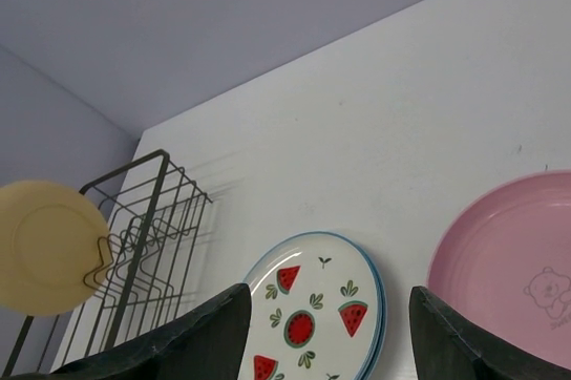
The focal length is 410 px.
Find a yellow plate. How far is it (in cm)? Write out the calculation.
Location: (54, 233)
Edges: (55, 184), (55, 313)
Apparent size = 313 − 184 = 129 px
True size ≈ 18.4 cm
Depth = focal length × true size ÷ apparent size = 410 × 18.4 ÷ 129 = 58.5 cm
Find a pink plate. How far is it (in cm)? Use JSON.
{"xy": [555, 262], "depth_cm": 33.9}
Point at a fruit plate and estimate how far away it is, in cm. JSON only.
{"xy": [317, 291], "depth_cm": 45.8}
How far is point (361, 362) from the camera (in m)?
0.389
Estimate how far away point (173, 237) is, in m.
0.682
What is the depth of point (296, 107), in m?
0.645
